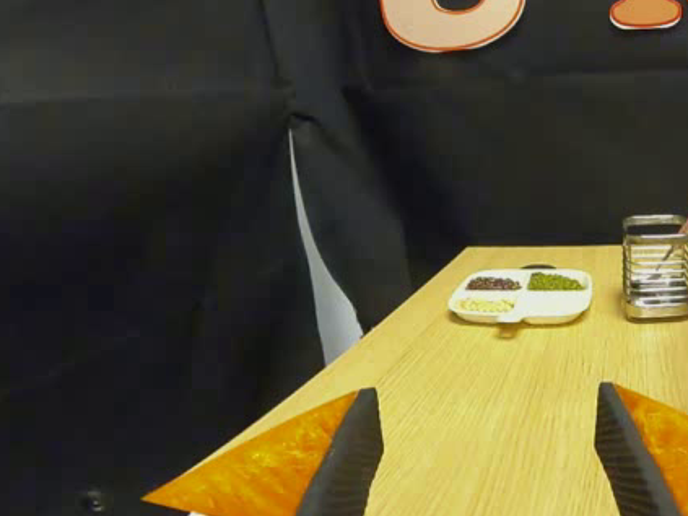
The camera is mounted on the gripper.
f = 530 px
What's the range from the camera to point [176, 51], in cm? Just the number.
Answer:
74.4
Of the two, point [561, 406] and point [119, 183], which is closest to the camera?
Answer:
point [561, 406]
distance from camera to point [278, 150], in cm? Just the number.
Answer:
97.2
Taking depth into account, what's the distance between point [288, 15] and point [119, 183], in cm? Just the number.
Answer:
51.5
Work out how far point [288, 15] is from the camera's viewpoint. Measure in cm. Just the number.
Answer:
91.1
